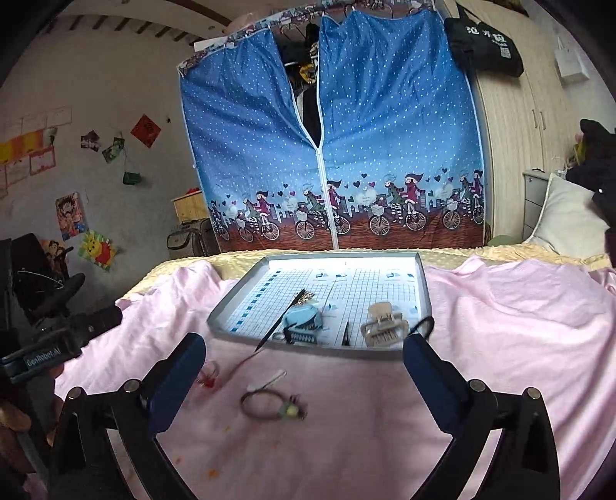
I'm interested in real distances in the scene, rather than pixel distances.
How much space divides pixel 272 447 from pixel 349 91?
118.4cm

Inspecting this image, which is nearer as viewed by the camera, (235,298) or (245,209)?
(235,298)

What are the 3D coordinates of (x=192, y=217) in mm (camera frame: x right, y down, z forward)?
(-832, -378, 1596)

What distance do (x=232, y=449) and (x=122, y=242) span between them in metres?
2.29

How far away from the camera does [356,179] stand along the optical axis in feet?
3.19

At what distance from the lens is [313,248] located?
121.0 centimetres

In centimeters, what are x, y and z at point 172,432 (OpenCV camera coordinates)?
(-14.3, 17.8, 18.0)

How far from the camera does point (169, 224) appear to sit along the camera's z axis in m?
2.26

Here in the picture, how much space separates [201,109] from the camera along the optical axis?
41.54 inches

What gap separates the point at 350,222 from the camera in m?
1.08

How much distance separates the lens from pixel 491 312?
9.81 inches

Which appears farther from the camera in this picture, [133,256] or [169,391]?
[133,256]

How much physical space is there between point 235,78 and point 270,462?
142.1 cm

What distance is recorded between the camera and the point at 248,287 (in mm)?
496

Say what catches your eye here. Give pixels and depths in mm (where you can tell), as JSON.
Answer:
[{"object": "pink sheet", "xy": [500, 307], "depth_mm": 250}, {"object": "tray", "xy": [239, 296], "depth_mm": 466}, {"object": "loose hair tie", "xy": [266, 403]}]

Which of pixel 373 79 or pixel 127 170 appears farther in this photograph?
pixel 127 170

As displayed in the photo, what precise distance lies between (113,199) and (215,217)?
1307mm

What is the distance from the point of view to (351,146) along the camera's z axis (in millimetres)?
919
